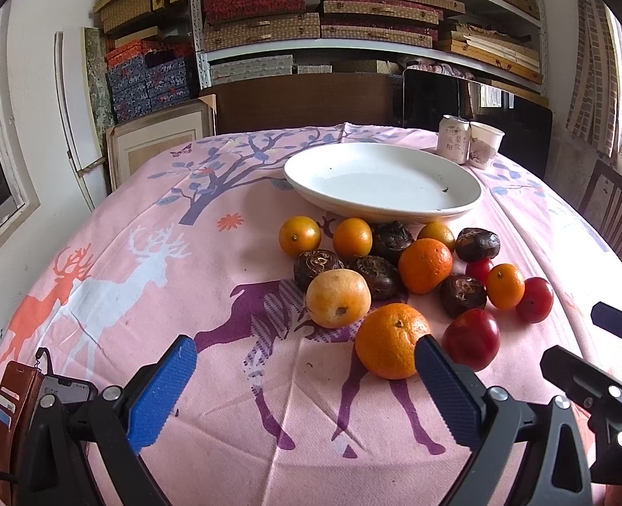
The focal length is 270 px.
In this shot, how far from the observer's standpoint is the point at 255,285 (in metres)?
0.218

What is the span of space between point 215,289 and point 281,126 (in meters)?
1.094

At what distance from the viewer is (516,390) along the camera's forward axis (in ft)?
0.401

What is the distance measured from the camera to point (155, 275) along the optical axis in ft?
0.746

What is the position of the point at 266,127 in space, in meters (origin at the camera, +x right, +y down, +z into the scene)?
(-0.200, -0.581, 1.121)

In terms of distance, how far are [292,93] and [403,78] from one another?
1.639 ft

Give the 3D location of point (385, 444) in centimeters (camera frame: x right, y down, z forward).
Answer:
(4.2, 10.5, 11.5)

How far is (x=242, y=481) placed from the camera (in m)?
0.099

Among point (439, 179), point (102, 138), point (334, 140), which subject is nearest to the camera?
point (439, 179)

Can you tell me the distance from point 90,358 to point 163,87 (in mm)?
1418

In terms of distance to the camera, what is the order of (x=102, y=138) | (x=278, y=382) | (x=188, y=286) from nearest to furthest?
(x=278, y=382)
(x=188, y=286)
(x=102, y=138)

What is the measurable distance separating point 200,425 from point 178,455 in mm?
26

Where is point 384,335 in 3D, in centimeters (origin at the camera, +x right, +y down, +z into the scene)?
(4.0, 4.4, 13.5)

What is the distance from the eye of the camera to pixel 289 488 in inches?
3.80

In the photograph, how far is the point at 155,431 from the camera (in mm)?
63

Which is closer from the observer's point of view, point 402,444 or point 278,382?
point 402,444

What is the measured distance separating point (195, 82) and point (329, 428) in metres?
1.446

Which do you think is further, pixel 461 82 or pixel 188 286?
pixel 461 82

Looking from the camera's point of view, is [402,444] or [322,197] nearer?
[402,444]

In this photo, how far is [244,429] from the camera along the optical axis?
125 millimetres

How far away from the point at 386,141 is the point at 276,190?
315mm

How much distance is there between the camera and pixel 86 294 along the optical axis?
202 millimetres

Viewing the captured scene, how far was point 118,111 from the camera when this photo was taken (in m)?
1.050
